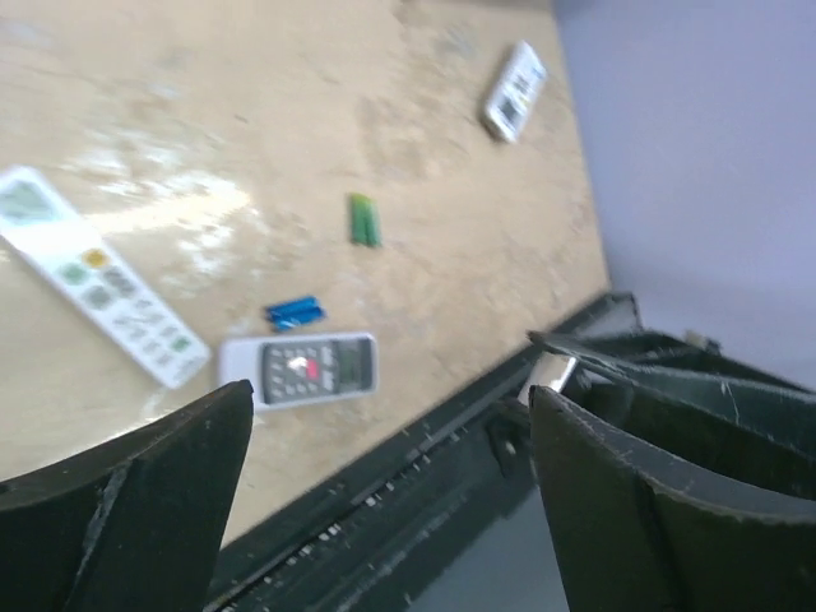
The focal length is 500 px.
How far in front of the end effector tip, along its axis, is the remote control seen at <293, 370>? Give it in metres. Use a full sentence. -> The fingertips would come level with the remote control seen at <293, 370> after a forward move of 0.134 metres.
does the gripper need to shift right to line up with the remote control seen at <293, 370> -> No.
